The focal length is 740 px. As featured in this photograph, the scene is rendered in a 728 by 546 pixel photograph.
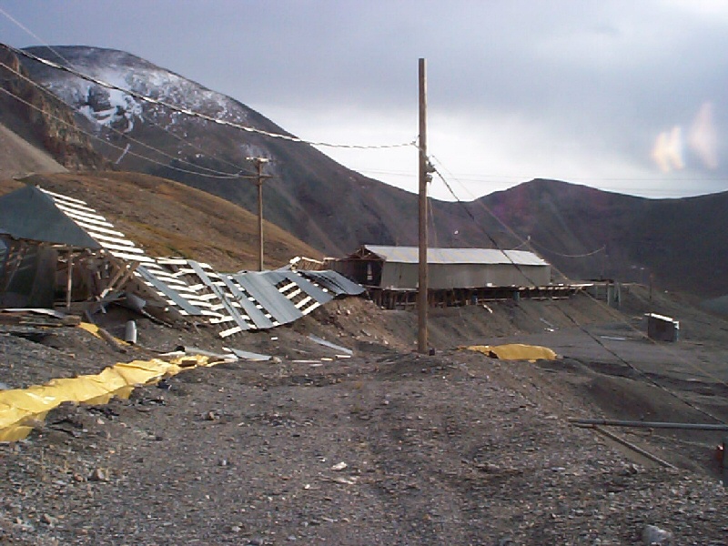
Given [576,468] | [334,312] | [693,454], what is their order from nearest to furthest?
[576,468], [693,454], [334,312]

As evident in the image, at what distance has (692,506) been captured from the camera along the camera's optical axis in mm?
5637

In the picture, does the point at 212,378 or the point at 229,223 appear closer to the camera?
the point at 212,378

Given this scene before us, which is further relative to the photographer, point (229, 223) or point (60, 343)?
point (229, 223)

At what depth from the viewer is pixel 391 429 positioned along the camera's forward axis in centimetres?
964

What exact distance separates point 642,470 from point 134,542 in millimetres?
4537

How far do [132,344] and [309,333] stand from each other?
1066 cm

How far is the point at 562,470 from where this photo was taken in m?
7.16

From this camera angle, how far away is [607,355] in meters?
35.3

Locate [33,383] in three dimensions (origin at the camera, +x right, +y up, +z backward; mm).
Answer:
(-4376, -1463, -9852)

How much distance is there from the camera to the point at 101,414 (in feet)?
30.8

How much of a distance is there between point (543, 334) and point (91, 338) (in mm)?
36076

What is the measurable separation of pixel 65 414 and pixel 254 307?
50.2 ft

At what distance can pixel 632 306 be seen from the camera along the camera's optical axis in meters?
72.2

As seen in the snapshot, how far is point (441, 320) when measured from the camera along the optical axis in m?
40.1

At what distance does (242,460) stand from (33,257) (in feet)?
41.7

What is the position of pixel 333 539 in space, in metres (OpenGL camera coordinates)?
(-0.24, -2.07, -5.79)

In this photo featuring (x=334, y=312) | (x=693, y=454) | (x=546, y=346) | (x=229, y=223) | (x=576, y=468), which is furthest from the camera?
(x=229, y=223)

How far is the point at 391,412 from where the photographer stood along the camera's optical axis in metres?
10.6

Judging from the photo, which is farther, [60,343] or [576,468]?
[60,343]

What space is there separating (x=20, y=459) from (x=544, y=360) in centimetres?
2168

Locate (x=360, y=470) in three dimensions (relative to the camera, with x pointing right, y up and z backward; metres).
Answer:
(-0.03, -2.11, -7.92)

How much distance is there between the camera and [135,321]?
17453 millimetres
